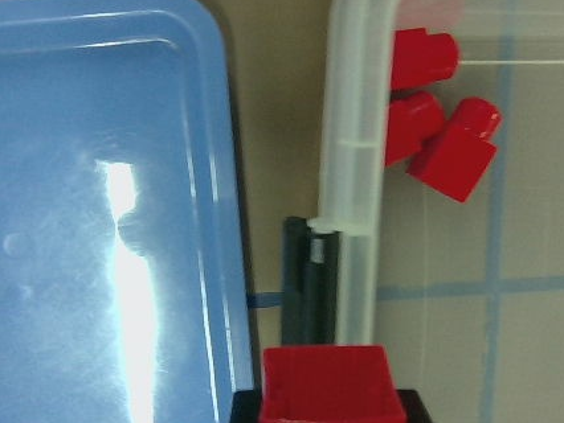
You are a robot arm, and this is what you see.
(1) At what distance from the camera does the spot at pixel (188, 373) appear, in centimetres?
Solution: The spot at pixel (188, 373) sits about 39.3 cm away.
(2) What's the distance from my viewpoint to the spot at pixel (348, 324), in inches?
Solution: It's 8.5 in away.
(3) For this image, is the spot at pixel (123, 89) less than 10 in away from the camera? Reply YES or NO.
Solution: NO
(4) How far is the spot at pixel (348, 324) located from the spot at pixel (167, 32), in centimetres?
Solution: Close to 20.4 cm.
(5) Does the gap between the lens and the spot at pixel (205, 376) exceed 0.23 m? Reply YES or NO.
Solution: YES
